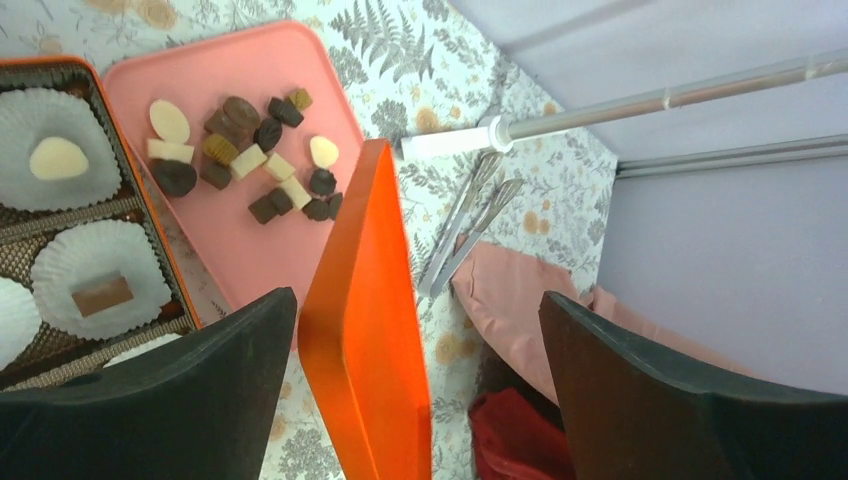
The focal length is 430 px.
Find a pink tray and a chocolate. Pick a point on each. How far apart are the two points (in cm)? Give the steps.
Pink tray: pixel (254, 64), depth: about 43.1 cm
Chocolate: pixel (269, 132), depth: about 42.9 cm
Gap in the image plane: about 7.2 cm
Depth gap = 43.1 - 42.9 = 0.2 cm
Total distance = sqrt(gap in the image plane^2 + depth gap^2) = sqrt(7.2^2 + 0.2^2) = 7.2 cm
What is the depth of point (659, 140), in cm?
83.1
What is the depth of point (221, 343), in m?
0.094
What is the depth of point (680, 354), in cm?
9.1
